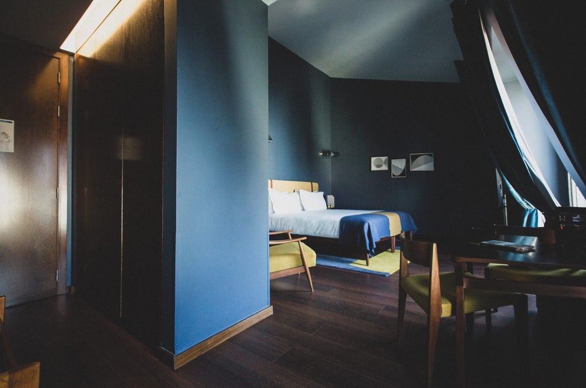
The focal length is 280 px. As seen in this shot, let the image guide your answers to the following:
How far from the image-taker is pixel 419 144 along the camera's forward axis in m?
6.02

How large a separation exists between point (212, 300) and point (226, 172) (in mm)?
888

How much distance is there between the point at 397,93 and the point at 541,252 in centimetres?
533

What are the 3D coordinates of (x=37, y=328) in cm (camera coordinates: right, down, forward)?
(-198, 105, 216)

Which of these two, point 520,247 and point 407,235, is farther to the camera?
point 407,235

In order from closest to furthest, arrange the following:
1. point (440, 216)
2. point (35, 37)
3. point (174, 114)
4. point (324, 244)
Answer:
point (174, 114), point (35, 37), point (324, 244), point (440, 216)

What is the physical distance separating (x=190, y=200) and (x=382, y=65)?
5602 millimetres

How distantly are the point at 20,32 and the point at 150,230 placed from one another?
241 centimetres

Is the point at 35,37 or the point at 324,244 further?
the point at 324,244

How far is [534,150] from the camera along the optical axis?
16.5ft

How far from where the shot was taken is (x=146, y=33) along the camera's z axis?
196 cm

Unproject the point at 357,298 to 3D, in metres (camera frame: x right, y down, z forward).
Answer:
(0.63, 1.03, 2.73)

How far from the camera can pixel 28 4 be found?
216 cm

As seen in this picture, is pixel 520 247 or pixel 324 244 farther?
pixel 324 244

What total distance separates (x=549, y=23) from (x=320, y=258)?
3606 mm

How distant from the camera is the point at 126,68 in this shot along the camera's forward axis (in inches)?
84.6

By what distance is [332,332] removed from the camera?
2.06 meters

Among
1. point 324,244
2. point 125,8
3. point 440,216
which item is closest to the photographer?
point 125,8

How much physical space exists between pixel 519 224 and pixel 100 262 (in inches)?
219

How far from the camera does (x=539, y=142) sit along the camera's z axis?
497cm

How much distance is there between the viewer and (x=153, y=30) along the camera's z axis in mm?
1892

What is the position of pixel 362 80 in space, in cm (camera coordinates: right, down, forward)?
(166, -271, 665)

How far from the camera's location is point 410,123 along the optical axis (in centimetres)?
612
